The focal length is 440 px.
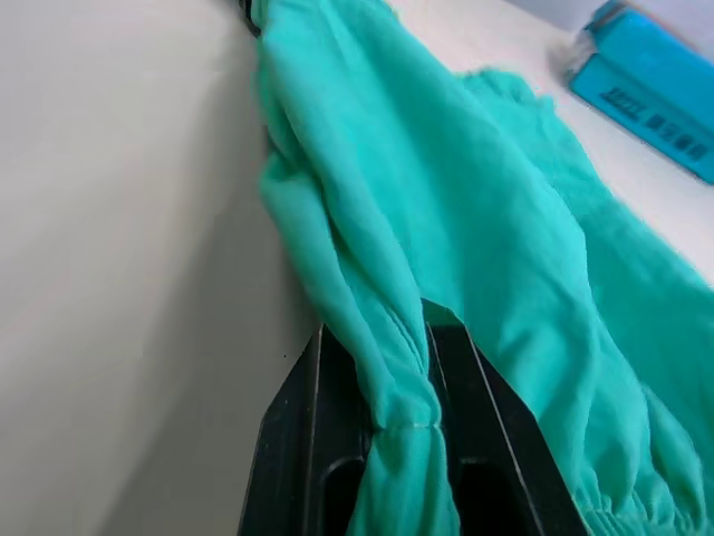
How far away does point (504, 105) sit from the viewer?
0.299m

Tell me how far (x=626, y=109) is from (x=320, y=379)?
602 millimetres

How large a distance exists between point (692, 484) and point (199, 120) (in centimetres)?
20.3

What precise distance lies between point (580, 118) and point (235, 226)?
1.416 ft

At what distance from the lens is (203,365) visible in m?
0.121

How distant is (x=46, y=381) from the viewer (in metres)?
0.104

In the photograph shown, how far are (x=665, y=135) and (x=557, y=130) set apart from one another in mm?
347

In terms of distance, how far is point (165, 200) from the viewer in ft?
0.499

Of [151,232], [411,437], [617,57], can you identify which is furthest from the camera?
[617,57]

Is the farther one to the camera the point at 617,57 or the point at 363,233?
the point at 617,57

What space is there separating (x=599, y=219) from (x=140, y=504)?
217mm

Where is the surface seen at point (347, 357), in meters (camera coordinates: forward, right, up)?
(0.066, -0.001, -0.014)

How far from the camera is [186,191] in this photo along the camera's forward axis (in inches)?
6.24

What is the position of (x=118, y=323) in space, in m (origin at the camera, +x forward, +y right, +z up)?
(0.119, -0.065, -0.016)

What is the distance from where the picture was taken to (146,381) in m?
0.112

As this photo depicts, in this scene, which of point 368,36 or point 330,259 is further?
point 368,36

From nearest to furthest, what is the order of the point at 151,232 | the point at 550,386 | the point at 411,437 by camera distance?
the point at 411,437 → the point at 550,386 → the point at 151,232

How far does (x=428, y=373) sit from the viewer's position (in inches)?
2.51

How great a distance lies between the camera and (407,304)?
0.070m

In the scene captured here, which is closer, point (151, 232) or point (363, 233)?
point (363, 233)

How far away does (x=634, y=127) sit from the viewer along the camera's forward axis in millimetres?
530

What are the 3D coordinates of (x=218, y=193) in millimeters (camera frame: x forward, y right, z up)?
(163, -51, 27)

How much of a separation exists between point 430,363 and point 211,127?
6.20 inches
